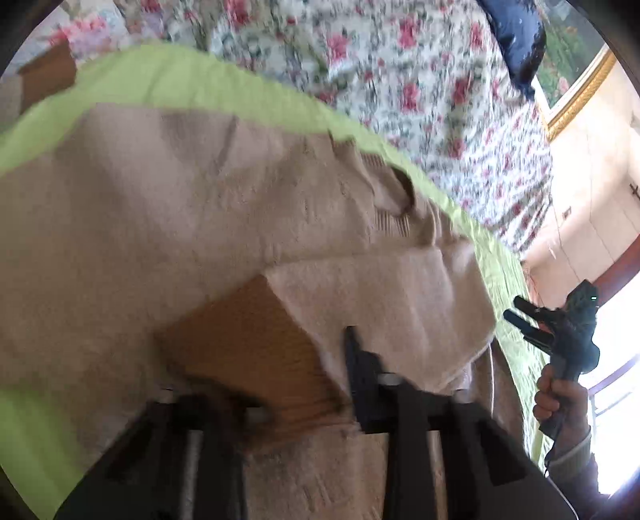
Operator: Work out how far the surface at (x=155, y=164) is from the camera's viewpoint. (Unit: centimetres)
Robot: Estimated at 13.1 centimetres.
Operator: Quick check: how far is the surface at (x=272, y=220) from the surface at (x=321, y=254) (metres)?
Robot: That's roughly 0.046 metres.
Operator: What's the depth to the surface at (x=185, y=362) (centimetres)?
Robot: That's 10.0 centimetres.
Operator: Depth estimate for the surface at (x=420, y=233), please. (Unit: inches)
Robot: The camera is 11.8 inches from the surface at (x=420, y=233).
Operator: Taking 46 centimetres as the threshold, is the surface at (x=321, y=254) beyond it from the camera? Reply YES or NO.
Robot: NO.
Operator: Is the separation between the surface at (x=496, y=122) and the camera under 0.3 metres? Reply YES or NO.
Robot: NO.
